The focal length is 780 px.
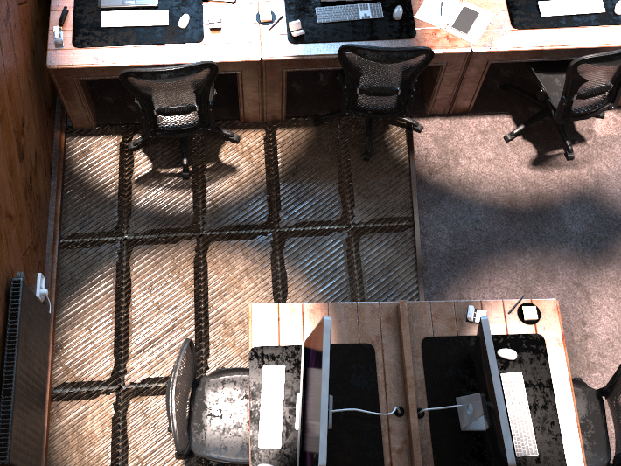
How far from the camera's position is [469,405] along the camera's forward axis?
4106mm

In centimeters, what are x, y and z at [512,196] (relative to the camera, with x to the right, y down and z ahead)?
(142, -26, 550)

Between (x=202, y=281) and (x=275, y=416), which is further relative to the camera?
(x=202, y=281)

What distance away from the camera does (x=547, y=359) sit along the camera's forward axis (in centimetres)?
424

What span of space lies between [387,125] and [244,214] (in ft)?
4.16

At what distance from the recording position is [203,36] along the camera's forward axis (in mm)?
5052

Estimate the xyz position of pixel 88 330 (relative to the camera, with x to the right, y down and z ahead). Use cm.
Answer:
(-143, 63, 496)

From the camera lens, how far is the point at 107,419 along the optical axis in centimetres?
473

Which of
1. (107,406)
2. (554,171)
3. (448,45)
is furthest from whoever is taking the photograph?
(554,171)

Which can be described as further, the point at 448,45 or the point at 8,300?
the point at 448,45

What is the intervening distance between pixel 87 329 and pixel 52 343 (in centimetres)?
23

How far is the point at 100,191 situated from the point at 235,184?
3.10 feet

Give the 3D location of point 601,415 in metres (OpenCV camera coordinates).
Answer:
(1.65, 1.04, 4.43)

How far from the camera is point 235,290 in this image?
16.8 ft

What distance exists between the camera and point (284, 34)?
5.10 meters

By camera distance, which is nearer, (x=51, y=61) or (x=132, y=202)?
(x=51, y=61)

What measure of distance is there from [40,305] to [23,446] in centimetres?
86

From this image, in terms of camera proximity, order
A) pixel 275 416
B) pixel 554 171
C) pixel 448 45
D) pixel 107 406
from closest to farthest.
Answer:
pixel 275 416 < pixel 107 406 < pixel 448 45 < pixel 554 171

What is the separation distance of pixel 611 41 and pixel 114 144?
3.47 m

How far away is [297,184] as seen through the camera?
5.48m

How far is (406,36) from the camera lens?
5120mm

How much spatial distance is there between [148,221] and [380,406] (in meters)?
2.16

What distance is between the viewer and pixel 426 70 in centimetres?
568
